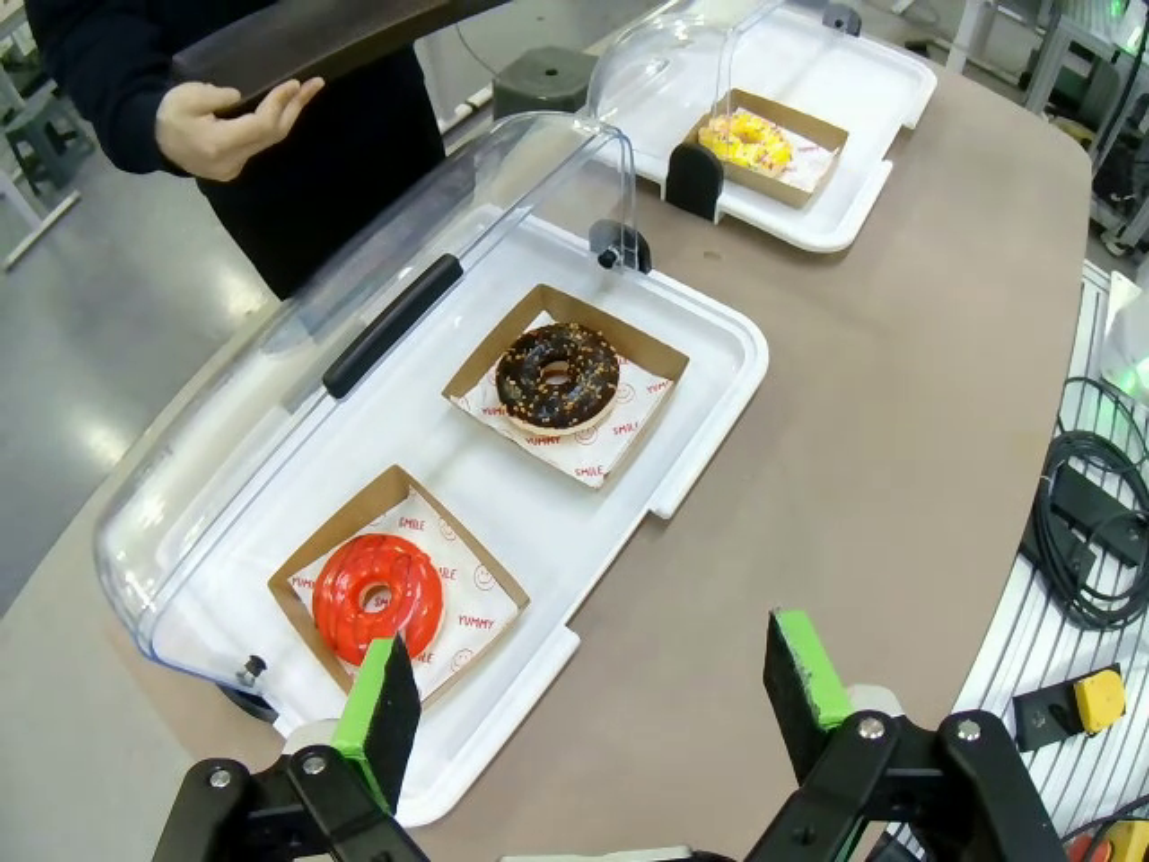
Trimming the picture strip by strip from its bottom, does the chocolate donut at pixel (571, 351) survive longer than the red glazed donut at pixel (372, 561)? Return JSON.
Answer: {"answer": "yes"}
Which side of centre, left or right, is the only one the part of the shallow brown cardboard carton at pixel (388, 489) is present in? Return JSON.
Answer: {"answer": "left"}
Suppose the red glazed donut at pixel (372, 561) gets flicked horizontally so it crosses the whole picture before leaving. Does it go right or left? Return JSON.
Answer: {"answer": "right"}
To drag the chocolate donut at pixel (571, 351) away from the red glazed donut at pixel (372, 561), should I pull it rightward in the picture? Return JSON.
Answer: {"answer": "yes"}
